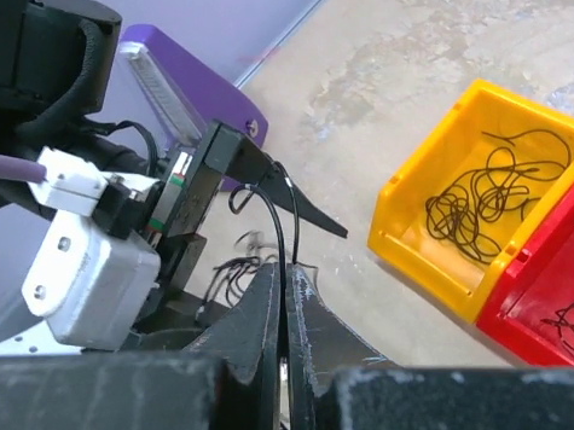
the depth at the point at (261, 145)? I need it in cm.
59.6 cm.
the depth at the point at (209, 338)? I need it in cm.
8.6 cm.
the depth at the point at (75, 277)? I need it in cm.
16.4 cm.
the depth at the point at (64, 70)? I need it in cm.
22.4 cm.
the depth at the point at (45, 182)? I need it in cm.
15.9 cm.
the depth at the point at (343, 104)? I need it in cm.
57.6 cm.
